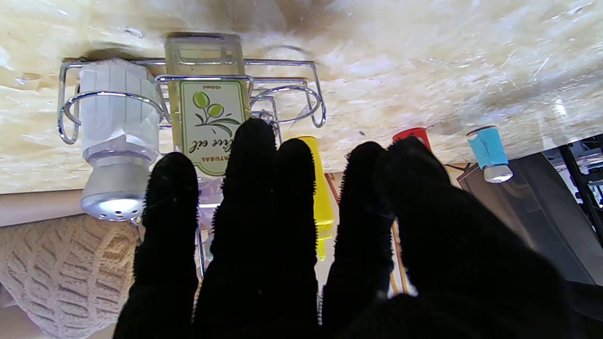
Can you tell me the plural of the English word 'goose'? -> Geese
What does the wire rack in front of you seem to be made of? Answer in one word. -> Metal
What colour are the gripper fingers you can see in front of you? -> Black
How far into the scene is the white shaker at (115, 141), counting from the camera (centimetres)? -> 13.9cm
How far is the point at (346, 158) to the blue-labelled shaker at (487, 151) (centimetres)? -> 23.6cm
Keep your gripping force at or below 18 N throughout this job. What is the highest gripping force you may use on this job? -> The highest gripping force I may use is 18 N.
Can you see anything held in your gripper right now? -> No, I can't see anything held in my gripper.
